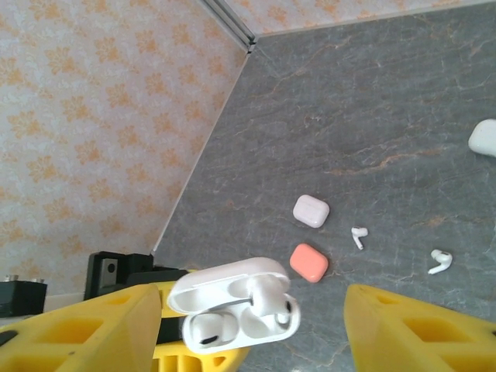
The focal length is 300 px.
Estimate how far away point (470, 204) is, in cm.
36.8
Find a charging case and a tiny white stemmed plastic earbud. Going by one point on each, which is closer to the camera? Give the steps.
Charging case: at (214, 290), depth ≈ 14.4 cm
Tiny white stemmed plastic earbud: at (359, 232), depth ≈ 43.3 cm
Comparison: 14.4 < 43.3
Answer: charging case
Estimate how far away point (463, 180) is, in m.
0.383
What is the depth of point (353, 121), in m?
0.522
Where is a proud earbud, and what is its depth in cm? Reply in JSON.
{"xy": [443, 257], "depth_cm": 35.6}
